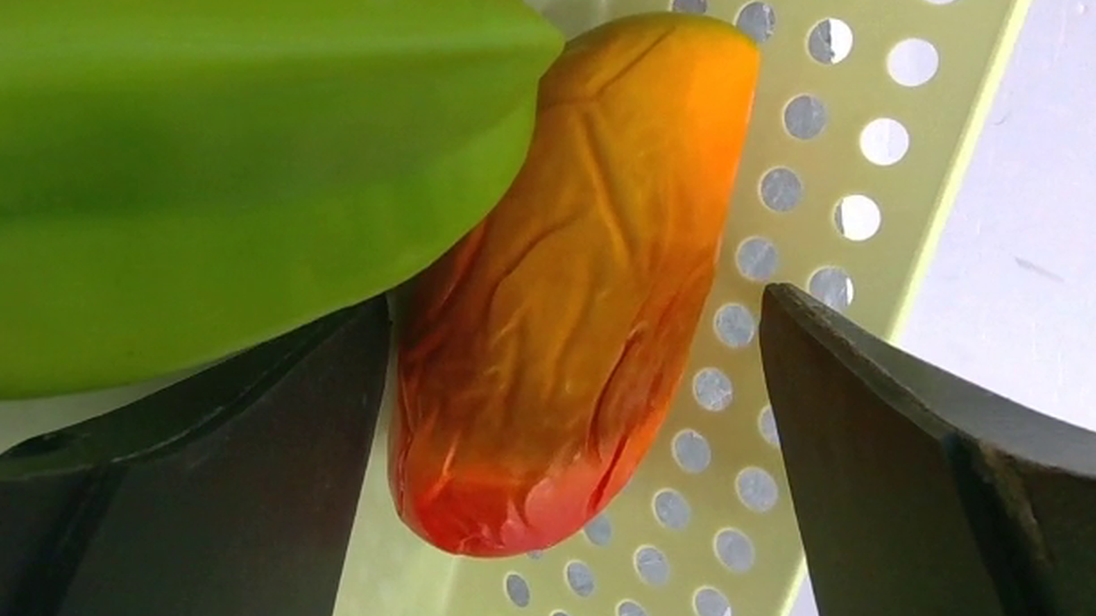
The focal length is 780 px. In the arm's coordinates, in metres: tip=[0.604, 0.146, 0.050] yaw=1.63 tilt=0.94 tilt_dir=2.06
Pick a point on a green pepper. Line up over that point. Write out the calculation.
Green pepper: pixel (179, 76)
Going straight down, the gripper lands at: (571, 295)
Error right in the picture ~ -0.068 m
Error up in the picture ~ 0.070 m
Picture right, in the arm's axes = (cos(yaw), sin(yaw)) = (cos(1.63), sin(1.63)) = (-0.059, 0.998)
Picture up, in the arm's axes = (-sin(yaw), cos(yaw)) = (-0.998, -0.059)
Move = error right * picture right + error up * picture up = -0.068 * (-0.059, 0.998) + 0.070 * (-0.998, -0.059) = (-0.066, -0.072) m
New position = tip + move = (0.604, 0.146) + (-0.066, -0.072) = (0.538, 0.074) m
Distance to move = sqrt((-0.066)**2 + (-0.072)**2) = 0.098 m
Lined up already (within 0.02 m)? 0.098 >= 0.02, so no
